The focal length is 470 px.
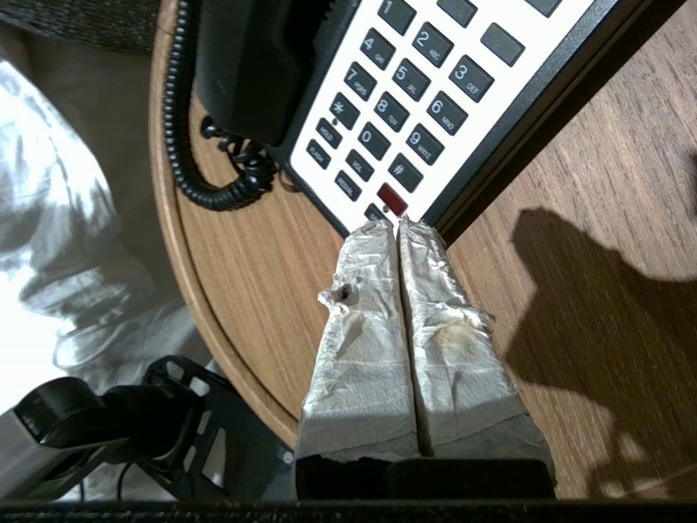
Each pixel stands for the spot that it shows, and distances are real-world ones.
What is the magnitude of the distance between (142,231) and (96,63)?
0.19 meters

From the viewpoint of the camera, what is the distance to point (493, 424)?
74 mm

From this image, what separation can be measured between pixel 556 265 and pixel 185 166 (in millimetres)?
253

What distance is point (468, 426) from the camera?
74 millimetres

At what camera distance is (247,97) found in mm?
219

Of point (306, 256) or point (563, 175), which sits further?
point (306, 256)

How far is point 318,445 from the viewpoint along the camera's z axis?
0.232ft

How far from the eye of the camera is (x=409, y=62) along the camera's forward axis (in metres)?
0.18

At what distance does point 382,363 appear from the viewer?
0.08m

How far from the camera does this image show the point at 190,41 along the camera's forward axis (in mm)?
302

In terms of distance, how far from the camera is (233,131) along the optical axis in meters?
0.23

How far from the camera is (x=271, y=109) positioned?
226mm

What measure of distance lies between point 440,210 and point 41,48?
42.7cm

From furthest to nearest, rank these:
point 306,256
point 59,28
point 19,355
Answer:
point 19,355
point 59,28
point 306,256

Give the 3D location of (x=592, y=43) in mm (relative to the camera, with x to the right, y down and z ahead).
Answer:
(74, -67, 142)

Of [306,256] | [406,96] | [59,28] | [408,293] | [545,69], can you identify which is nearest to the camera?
[408,293]

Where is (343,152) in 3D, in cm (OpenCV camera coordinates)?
(-0.2, -5.0, 21.7)

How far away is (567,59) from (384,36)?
7.1 cm

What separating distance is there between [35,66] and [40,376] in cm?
37.3

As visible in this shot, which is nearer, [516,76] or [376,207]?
[516,76]

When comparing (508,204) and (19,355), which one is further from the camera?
(19,355)

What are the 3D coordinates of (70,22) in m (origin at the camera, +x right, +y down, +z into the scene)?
(-0.243, -0.208, 0.410)

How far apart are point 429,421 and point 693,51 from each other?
16.2cm
